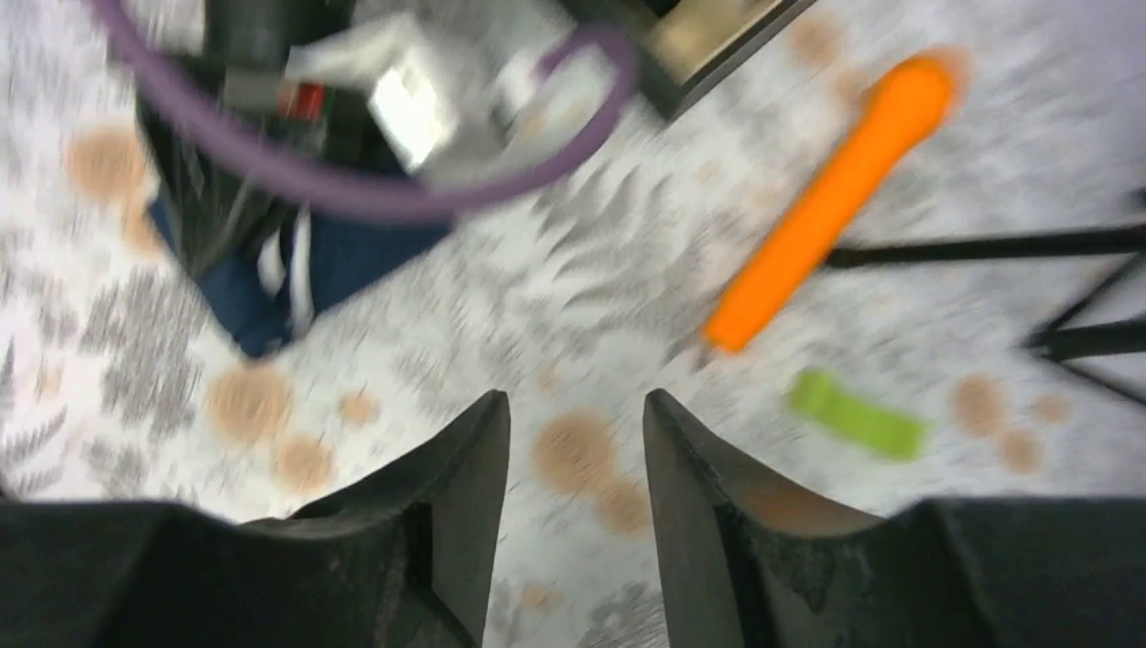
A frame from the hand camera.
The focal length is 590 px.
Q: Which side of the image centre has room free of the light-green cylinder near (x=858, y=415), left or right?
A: left
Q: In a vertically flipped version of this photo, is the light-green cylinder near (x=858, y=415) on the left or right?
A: right
